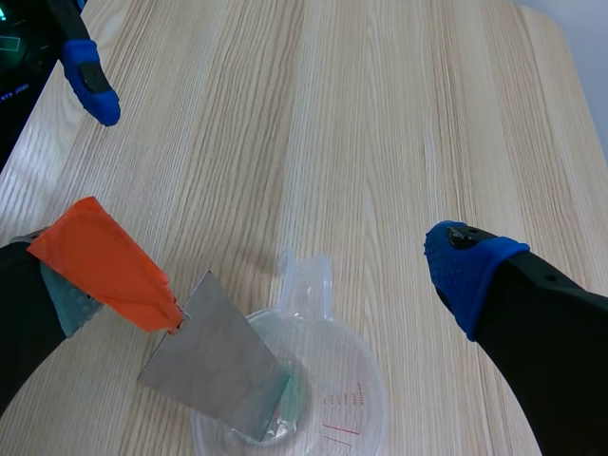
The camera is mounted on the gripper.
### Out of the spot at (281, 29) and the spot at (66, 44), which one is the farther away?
The spot at (281, 29) is farther.

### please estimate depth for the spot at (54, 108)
The depth is 0.294 m.

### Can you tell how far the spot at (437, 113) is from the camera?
Somewhere near 0.408 m.

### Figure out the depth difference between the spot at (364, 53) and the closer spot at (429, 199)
The spot at (364, 53) sits 0.056 m further back.

